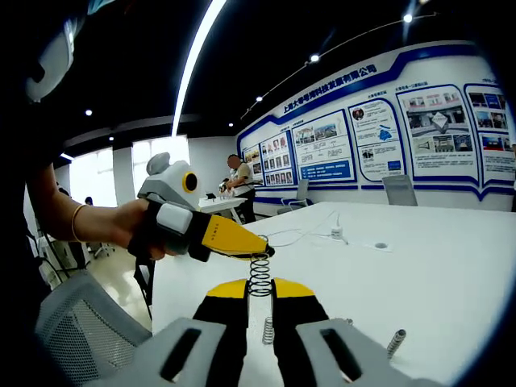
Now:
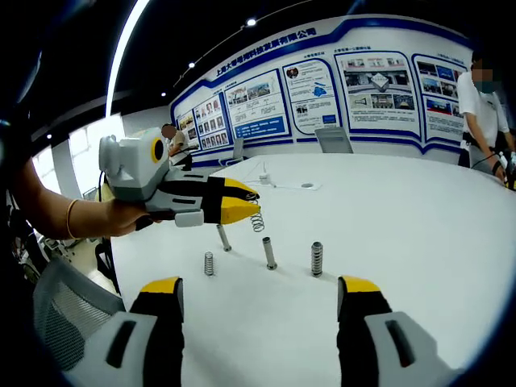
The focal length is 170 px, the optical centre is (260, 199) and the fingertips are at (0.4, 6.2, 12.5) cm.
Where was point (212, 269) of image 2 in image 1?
[271, 337]
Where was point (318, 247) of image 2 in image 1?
[402, 336]
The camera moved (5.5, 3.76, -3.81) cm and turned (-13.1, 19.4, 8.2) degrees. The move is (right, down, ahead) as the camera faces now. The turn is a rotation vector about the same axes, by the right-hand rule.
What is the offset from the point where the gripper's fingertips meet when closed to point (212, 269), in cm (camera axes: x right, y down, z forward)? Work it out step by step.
Same point in image 1: (271, 337)
Lens distortion: too large to triangulate
Depth ~ 27.0 cm
Right of the camera ~ -8.5 cm
Down from the camera ~ 12.2 cm
Offset = (right, down, depth) - fingertips = (-8.5, 12.2, 27.0) - (0.4, 6.2, 12.5) = (-8.9, 6.0, 14.5) cm
Between the fingers? no
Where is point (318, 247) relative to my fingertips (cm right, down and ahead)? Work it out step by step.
Same point in image 1: (402, 336)
Lens distortion: too large to triangulate
Depth ~ 20.0 cm
Right of the camera ~ 7.3 cm
Down from the camera ~ 6.1 cm
Offset = (right, down, depth) - fingertips = (7.3, 6.1, 20.0) - (0.4, 6.2, 12.5) = (6.9, -0.1, 7.5) cm
Between the fingers? no
